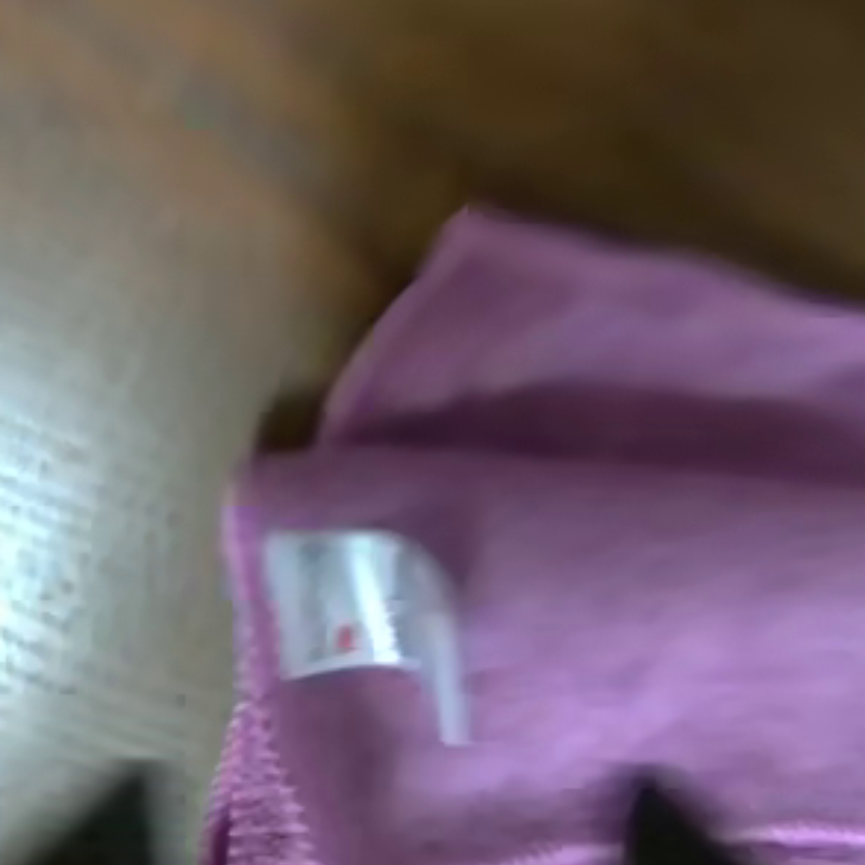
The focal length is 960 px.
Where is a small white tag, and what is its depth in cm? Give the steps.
Pixel: (372, 604)
Opposite edges: (280, 650), (455, 626)
Span in the image = √((455 - 280)² + (650 - 626)²) = 177 px
Real span ≈ 2.5 cm
Distance = focal length · real span / span in the image = 960 · 2.5 / 177 = 13.6 cm
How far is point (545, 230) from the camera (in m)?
0.145
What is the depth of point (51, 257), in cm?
13.9
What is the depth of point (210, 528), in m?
0.155
